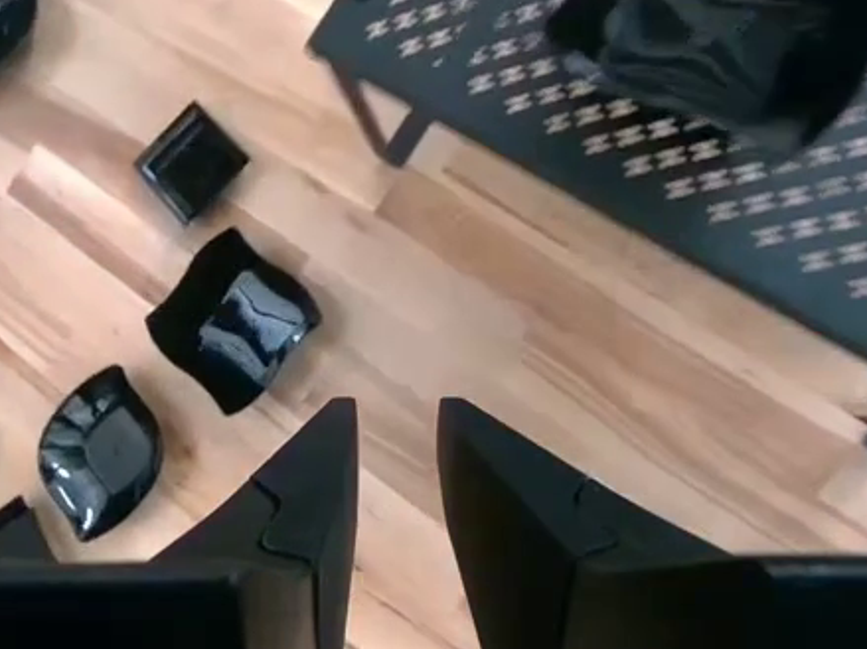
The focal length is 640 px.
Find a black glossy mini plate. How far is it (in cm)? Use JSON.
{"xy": [194, 160], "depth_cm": 42.7}
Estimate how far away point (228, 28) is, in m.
0.44
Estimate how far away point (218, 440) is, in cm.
41.2
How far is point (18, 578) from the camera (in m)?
0.04
